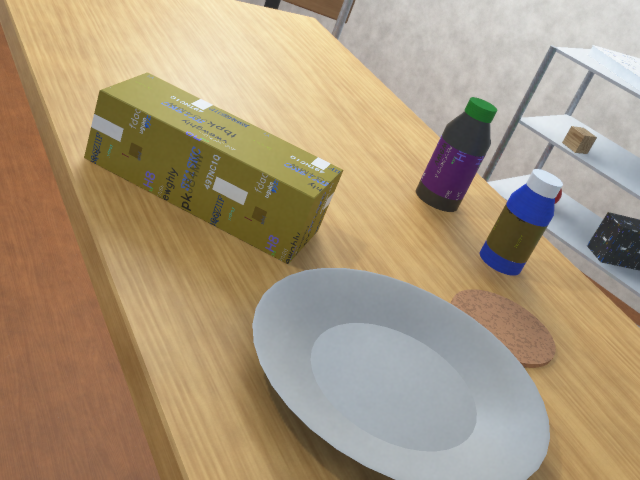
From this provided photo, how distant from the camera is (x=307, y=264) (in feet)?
2.119

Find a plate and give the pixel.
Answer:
[399,378]

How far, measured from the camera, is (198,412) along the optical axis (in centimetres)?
46.5

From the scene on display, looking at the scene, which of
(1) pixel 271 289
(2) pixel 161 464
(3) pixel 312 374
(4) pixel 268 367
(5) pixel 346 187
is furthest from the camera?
(5) pixel 346 187

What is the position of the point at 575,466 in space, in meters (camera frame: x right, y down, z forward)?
(0.177, 0.157, 0.549)

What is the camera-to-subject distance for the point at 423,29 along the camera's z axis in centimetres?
344.6

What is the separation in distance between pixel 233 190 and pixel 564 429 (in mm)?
308

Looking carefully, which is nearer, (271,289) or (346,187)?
(271,289)

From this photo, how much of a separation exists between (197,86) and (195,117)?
239mm

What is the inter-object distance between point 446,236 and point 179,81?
1.113 ft

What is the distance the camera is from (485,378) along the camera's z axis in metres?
0.582

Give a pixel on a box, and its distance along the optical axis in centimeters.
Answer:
(212, 164), 62.2 centimeters

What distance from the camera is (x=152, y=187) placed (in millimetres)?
649

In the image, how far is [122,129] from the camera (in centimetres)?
63.8

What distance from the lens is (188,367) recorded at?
49.4cm

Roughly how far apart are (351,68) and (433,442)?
726 mm

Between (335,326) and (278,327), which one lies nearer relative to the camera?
(278,327)

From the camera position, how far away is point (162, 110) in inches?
25.14

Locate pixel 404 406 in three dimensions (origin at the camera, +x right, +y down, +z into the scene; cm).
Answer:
(5.7, 11.2, 53.1)
